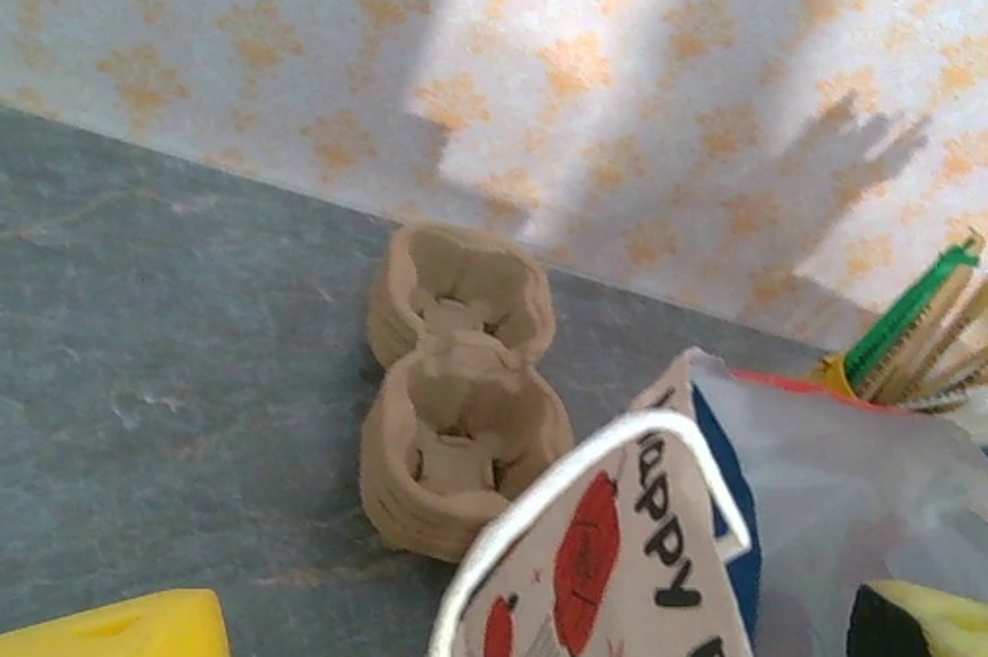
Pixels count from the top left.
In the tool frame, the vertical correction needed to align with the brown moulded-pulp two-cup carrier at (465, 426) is 0.166 m down.
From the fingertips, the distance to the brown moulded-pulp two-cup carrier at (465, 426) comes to 0.353 m.
